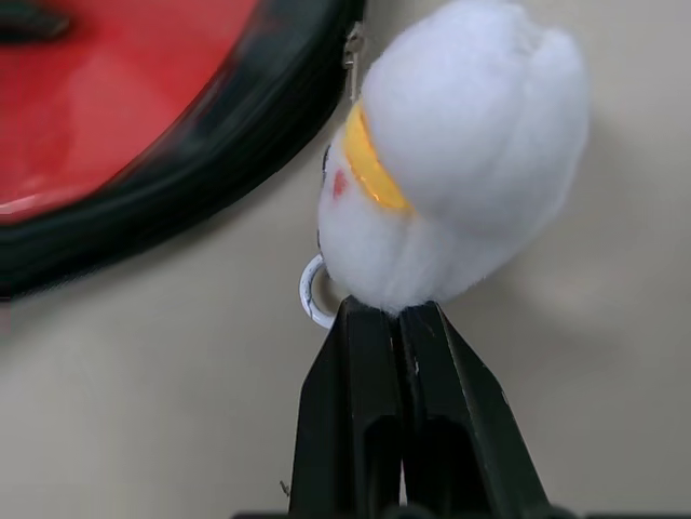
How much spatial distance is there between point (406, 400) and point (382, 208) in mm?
32

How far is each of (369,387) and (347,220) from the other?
0.030 m

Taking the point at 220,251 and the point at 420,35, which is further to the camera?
the point at 220,251

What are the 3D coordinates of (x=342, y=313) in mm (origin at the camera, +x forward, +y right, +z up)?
(76, 0, -10)

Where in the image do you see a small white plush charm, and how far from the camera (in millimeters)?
(459, 162), 62 millimeters

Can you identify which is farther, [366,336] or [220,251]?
[220,251]

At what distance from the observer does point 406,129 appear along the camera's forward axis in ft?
0.205

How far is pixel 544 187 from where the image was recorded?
0.214 feet

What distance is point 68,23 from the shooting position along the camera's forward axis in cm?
12.9

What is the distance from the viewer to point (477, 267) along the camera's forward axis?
3.16 inches

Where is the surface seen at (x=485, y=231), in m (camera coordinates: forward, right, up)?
(0.072, 0.024, 0.005)

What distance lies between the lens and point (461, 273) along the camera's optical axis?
0.080 meters

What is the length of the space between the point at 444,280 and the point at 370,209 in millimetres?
19

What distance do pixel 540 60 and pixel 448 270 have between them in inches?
1.44

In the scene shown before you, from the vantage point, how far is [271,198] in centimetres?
12.8

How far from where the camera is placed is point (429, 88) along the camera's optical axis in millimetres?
61

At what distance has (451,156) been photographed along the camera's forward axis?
0.062 meters
